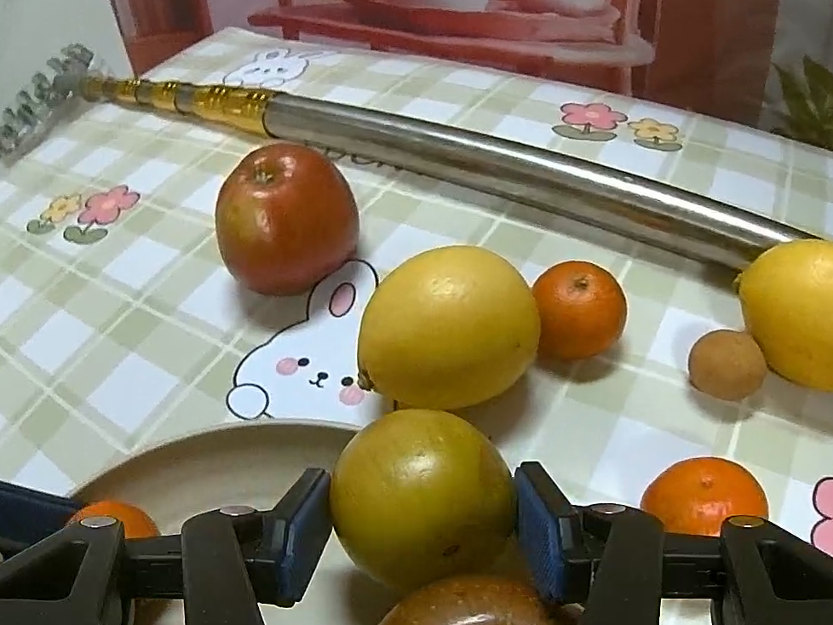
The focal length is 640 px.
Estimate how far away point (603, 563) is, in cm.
8.1
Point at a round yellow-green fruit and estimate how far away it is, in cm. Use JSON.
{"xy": [422, 500], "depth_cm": 12.5}
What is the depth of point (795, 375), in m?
0.199
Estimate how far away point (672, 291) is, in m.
0.256
